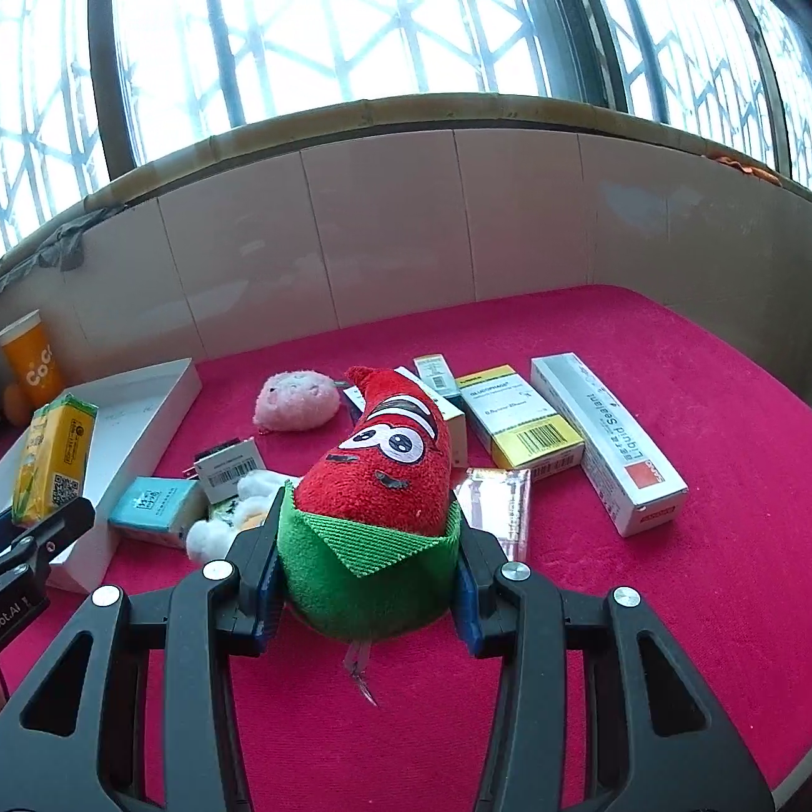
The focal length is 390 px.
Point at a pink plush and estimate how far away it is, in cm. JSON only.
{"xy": [293, 401], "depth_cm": 30.9}
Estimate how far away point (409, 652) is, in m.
0.159
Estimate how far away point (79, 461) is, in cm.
16.6
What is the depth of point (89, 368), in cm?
50.7
